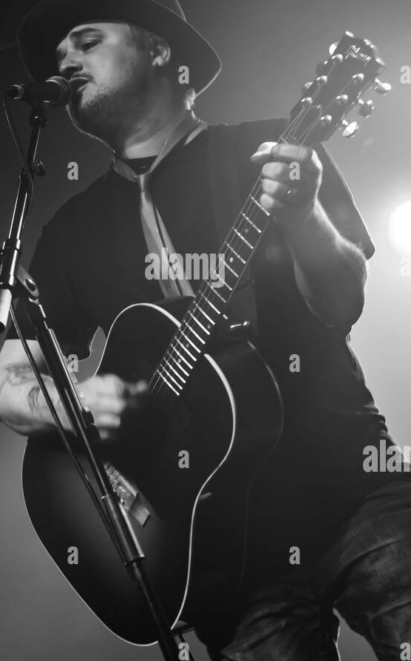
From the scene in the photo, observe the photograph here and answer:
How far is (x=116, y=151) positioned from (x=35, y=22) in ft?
1.69

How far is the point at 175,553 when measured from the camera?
1.83 metres

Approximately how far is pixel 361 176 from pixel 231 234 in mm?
640

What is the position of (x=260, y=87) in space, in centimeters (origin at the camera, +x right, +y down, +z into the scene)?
(18, -77, 235)

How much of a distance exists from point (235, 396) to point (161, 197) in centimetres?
68

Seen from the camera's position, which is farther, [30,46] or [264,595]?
[30,46]

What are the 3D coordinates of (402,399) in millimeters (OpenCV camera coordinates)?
(603, 211, 2307)

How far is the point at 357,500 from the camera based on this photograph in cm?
187

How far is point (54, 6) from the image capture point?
229 centimetres

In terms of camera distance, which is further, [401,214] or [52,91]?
[401,214]

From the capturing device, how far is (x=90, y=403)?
2.04 m

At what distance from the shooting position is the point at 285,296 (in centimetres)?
193

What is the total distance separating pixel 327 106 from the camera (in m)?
1.74

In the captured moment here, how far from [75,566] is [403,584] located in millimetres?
871

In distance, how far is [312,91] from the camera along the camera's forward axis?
5.82 ft

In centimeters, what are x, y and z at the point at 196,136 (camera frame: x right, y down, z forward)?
(-3, -58, 220)

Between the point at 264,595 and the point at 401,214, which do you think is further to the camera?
the point at 401,214

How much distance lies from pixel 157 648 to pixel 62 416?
2.22ft

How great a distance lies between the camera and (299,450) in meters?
1.91

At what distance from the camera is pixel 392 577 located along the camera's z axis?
1.78 meters

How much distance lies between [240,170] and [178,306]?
45cm
